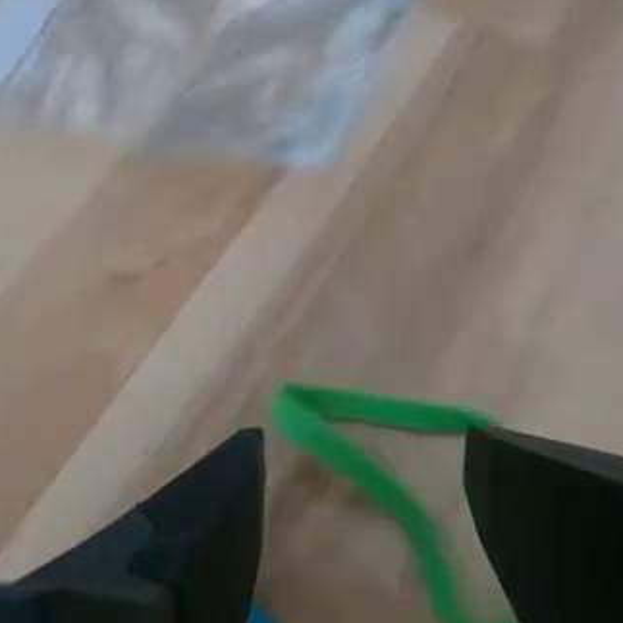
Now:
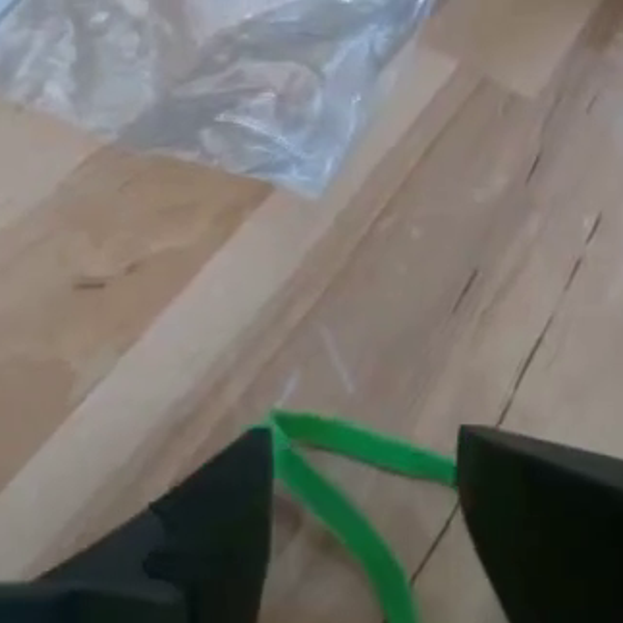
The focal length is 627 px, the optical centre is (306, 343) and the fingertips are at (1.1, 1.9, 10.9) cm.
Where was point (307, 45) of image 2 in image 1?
[308, 29]
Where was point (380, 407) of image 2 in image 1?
[403, 364]
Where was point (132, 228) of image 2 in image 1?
[158, 223]
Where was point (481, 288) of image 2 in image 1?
[495, 235]
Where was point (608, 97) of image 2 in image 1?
[620, 32]
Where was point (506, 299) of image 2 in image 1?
[522, 243]
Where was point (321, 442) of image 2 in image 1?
[340, 413]
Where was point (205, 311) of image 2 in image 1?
[231, 290]
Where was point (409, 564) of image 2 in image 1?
[443, 510]
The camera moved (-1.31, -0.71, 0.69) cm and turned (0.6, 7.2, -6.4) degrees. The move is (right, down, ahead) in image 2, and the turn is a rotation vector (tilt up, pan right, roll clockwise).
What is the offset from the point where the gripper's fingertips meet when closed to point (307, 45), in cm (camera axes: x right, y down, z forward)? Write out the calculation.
Same point in image 1: (308, 29)
Lens distortion: small
Without the rotation = (308, 29) rotated by (-0.6, -7.2, 6.4) degrees = (264, 34)
Disparity in x = 264 - 307 = -43 px
Pixels from centre = 264 - 306 = -42 px
Depth = (focal length * move right - pixels from centre * move ahead) / disparity = (627 * (-1.31) - (-42) * 0.69) / (-43) = (-821.37 - (-28.98)) / (-43) = -792.39 / (-43) = 18.4 cm
Right of the camera = (x - centre x) * depth / focal length = (307 - 306) * 18.4 / 627 = 0.0 cm
Down from the camera = (y - centre y) * depth / focal length = (45 - 343) * 18.4 / 627 = -8.7 cm
From the fingertips = (right, down, depth) - fingertips = (0.0, -8.7, 18.4) - (1.1, 1.9, 10.9) = (-1.1, -10.6, 7.5) cm
Between the fingers? no
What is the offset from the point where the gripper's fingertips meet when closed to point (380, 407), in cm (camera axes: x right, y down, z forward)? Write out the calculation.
Same point in image 1: (403, 364)
Lens distortion: small
Without the rotation = (403, 364) rotated by (-0.6, -7.2, 6.4) degrees = (320, 377)
Disparity in x = 320 - 380 = -60 px
Pixels from centre = 320 - 306 = 14 px
Depth = (focal length * move right - pixels from centre * move ahead) / disparity = (627 * (-1.31) - 14 * 0.69) / (-60) = (-821.37 - 9.66) / (-60) = -831.03 / (-60) = 13.9 cm
Right of the camera = (x - centre x) * depth / focal length = (380 - 306) * 13.9 / 627 = 1.6 cm
Down from the camera = (y - centre y) * depth / focal length = (407 - 343) * 13.9 / 627 = 1.4 cm
From the fingertips = (right, down, depth) - fingertips = (1.6, 1.4, 13.9) - (1.1, 1.9, 10.9) = (0.5, -0.5, 3.0) cm
Between the fingers? no
